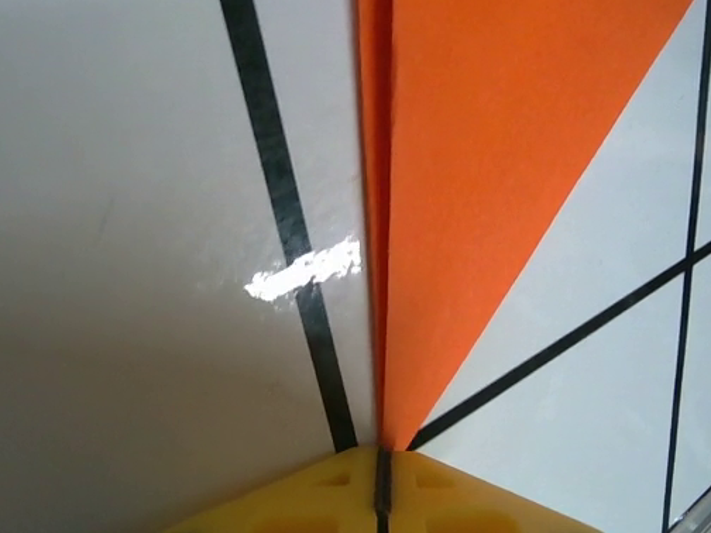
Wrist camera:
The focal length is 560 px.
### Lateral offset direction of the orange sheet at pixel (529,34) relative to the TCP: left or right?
From what I can see, right.

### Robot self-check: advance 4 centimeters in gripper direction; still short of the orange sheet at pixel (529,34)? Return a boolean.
false

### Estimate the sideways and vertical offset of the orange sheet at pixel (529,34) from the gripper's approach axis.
The gripper should go 2.2 centimeters right and 6.7 centimeters up.

